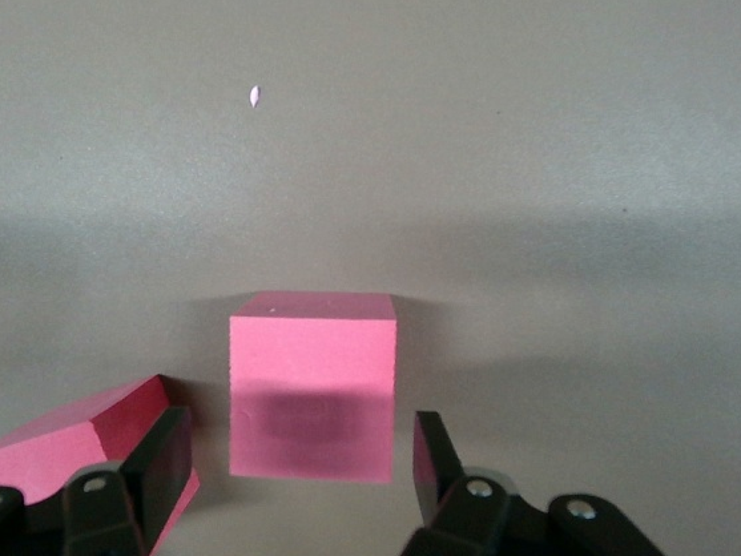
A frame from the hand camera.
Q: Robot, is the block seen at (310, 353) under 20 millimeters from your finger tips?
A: no
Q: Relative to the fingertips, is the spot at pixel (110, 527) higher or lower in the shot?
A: lower
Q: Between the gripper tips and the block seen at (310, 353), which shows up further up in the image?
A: the block seen at (310, 353)
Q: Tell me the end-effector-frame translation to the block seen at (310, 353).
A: right 2 millimeters; up 25 millimeters; forward 23 millimeters
